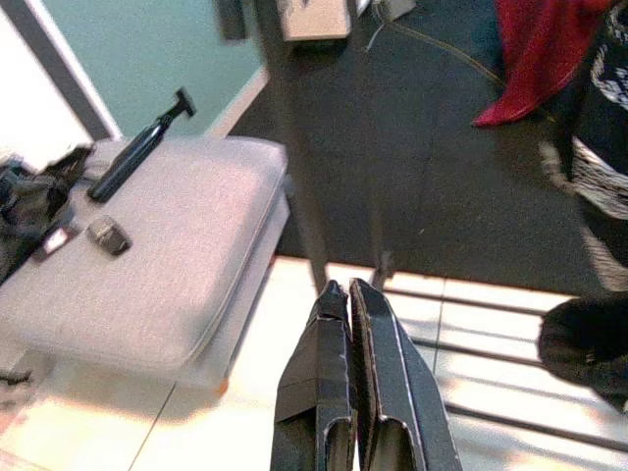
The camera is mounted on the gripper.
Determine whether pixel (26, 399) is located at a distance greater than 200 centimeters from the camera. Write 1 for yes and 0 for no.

0

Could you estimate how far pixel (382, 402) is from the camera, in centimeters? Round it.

7 centimeters

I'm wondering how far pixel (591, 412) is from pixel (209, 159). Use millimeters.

855 millimeters

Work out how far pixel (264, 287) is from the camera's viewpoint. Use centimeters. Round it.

100 centimeters

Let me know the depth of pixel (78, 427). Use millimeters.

830 millimeters

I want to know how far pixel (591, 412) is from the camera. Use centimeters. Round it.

70 centimeters

